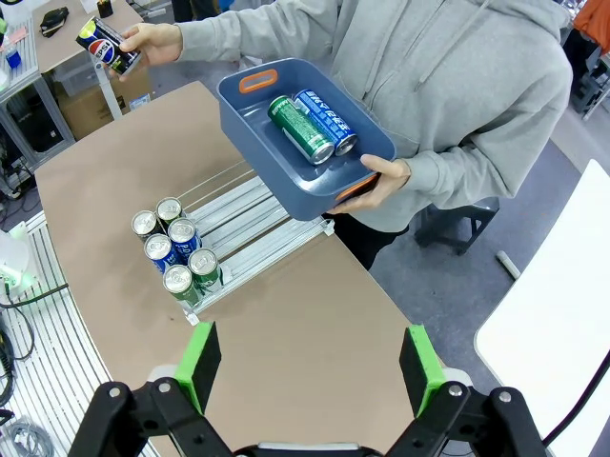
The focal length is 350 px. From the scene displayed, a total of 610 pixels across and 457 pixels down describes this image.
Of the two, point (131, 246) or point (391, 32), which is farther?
point (131, 246)

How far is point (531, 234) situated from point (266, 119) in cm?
210.6

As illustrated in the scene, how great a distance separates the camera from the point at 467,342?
1.632 m

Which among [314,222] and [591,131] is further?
[591,131]

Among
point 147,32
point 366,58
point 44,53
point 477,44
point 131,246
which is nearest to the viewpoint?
point 477,44

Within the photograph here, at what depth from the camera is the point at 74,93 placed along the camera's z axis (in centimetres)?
156.4

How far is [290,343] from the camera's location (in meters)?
0.673

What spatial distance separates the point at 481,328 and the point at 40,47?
2.296 m

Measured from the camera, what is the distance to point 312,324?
694 millimetres

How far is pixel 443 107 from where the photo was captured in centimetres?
51.2

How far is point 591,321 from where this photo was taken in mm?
766

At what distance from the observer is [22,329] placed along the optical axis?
70.9cm

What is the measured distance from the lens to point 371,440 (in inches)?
23.55

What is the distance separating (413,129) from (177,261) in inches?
20.25

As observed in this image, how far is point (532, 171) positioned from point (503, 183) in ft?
7.236

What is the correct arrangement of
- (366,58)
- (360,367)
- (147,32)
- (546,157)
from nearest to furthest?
(147,32)
(366,58)
(360,367)
(546,157)

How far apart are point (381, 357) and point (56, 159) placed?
101.8 centimetres

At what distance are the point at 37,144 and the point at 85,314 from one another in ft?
5.216

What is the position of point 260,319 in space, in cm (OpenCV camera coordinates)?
(-8.9, 17.1, 68.8)

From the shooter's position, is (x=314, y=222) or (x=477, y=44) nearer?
(x=477, y=44)

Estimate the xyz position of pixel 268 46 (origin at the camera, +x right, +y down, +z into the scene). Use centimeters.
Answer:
(-7.2, -38.6, 61.8)

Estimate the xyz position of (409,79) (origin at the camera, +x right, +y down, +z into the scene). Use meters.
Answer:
(0.181, -0.270, 0.529)

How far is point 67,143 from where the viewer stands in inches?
64.68
